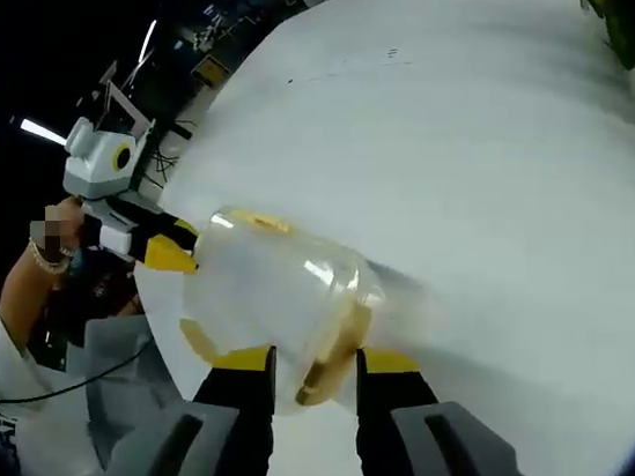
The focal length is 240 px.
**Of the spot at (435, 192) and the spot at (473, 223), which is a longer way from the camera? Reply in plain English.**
As for the spot at (435, 192) and the spot at (473, 223), the farther away is the spot at (435, 192).

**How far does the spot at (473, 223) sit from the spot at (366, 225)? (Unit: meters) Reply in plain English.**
The segment joining the spot at (366, 225) and the spot at (473, 223) has a length of 0.092 m.

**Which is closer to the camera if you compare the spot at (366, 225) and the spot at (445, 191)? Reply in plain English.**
Of the spot at (366, 225) and the spot at (445, 191), the lower depth value goes to the spot at (445, 191).

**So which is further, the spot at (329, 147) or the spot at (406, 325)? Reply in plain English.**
Given the spot at (329, 147) and the spot at (406, 325), the farther one from the lens is the spot at (329, 147).

